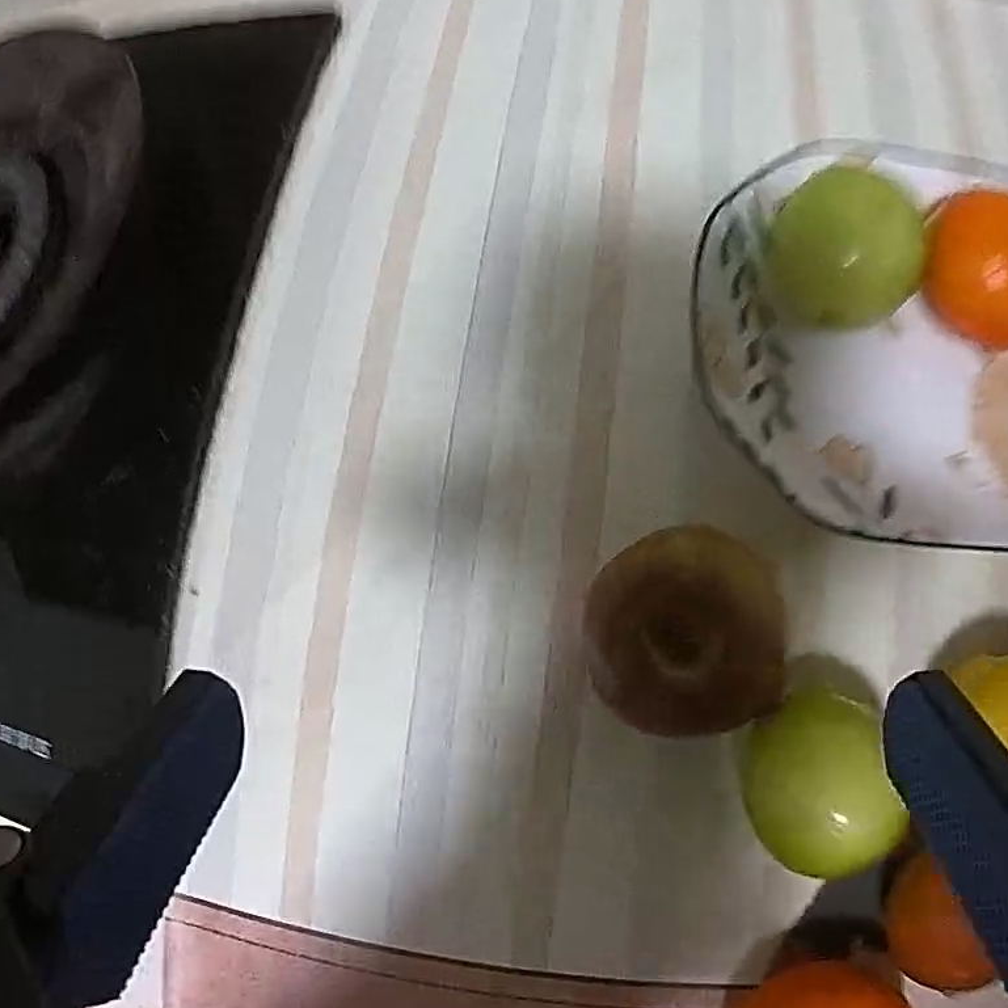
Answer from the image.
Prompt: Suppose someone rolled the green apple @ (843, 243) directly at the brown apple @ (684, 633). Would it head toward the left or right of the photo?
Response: left

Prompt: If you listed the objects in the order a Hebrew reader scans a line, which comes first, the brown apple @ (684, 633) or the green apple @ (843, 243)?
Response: the green apple

